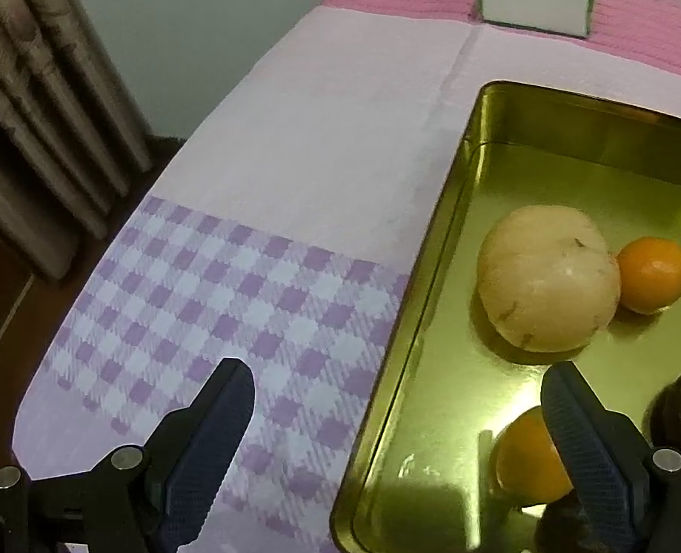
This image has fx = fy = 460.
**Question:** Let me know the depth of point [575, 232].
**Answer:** ~16.7 cm.

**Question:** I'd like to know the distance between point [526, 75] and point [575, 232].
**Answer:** ~18.4 cm.

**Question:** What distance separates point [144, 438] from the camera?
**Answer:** ~21.1 cm.

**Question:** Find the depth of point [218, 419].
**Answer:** ~9.5 cm.

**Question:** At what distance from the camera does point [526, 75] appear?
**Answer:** ~29.1 cm.

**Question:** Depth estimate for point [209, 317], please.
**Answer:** ~23.9 cm.

